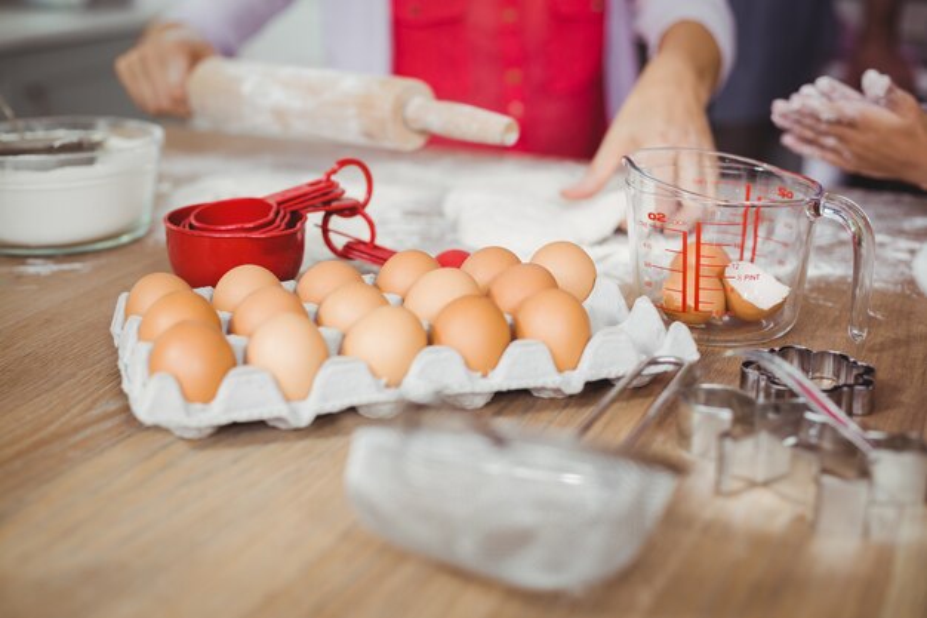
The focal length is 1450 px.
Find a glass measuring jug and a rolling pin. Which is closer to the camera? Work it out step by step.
Glass measuring jug: pixel (733, 243), depth ≈ 92.0 cm
Rolling pin: pixel (335, 105), depth ≈ 120.7 cm
Depths: 92.0 < 120.7
Closer: glass measuring jug
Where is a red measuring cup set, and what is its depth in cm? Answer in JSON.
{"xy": [271, 230], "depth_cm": 90.5}
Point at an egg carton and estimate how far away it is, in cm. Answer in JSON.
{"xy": [416, 384], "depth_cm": 75.1}
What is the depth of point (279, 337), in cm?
75.1
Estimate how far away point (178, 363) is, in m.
0.74
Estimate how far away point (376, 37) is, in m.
1.45
